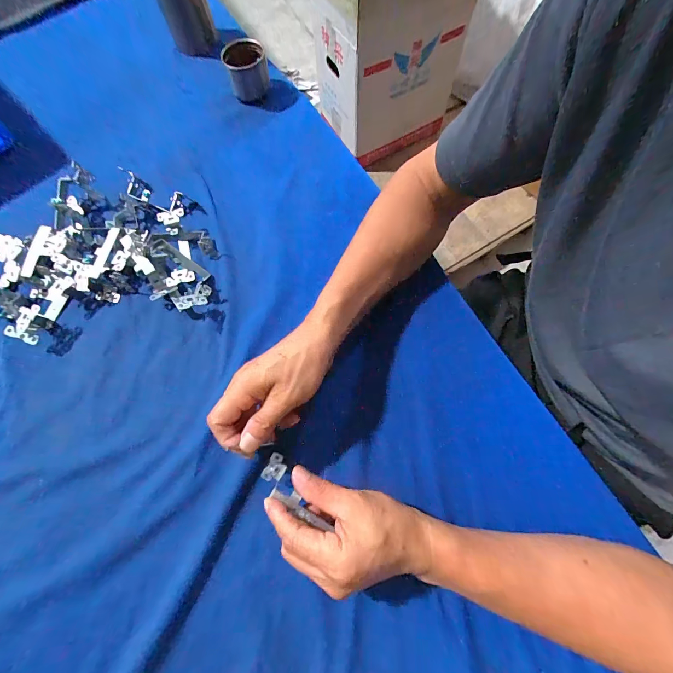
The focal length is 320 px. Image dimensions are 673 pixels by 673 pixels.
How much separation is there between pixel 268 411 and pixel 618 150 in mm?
317

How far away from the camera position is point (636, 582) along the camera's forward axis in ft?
0.815

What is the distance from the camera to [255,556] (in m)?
0.321

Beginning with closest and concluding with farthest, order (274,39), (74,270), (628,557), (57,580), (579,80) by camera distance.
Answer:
1. (579,80)
2. (628,557)
3. (57,580)
4. (74,270)
5. (274,39)

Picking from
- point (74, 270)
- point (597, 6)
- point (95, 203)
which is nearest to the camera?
point (597, 6)

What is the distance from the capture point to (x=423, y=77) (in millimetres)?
1025

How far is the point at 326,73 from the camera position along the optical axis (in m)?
0.955

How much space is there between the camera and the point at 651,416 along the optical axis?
0.257 m

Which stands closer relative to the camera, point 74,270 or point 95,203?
point 74,270

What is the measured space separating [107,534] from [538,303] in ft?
1.652

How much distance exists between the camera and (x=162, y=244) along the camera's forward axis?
38.7 cm

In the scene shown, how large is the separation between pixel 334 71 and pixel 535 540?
1.181 metres

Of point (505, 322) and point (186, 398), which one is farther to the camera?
point (505, 322)

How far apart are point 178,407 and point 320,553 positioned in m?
0.216

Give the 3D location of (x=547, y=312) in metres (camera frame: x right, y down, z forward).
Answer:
(0.218, -0.025, 0.327)

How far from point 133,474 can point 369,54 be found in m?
1.111

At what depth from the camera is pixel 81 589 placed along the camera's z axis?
0.998ft

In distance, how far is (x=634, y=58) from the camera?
0.177 meters

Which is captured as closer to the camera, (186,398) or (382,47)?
(186,398)

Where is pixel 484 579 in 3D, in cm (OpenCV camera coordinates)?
(11.6, 19.1, 24.9)

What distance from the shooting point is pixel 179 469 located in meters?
0.336

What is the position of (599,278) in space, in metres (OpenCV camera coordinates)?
(0.212, -0.046, 0.254)

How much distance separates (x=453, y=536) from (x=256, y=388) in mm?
213
